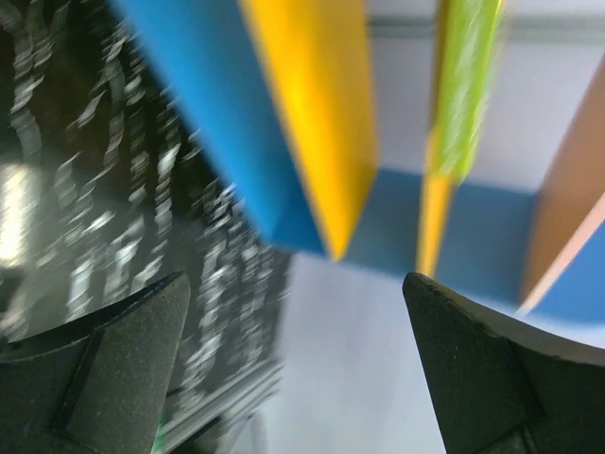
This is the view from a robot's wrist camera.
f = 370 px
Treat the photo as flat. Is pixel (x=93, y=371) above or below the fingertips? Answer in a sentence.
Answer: Pixel (x=93, y=371) appears below the fingertips in the photo.
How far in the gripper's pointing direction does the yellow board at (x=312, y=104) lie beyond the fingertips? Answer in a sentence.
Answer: Moving straight along its axis, the tool tip reaches the level of the yellow board at (x=312, y=104) after 0.251 m.
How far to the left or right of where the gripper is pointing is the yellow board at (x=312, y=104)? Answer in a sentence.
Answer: Seen from the wrist camera, the yellow board at (x=312, y=104) is offset from the fingertips by 0.009 m right.
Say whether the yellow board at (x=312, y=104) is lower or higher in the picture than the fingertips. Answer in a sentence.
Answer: The yellow board at (x=312, y=104) is higher in the picture.
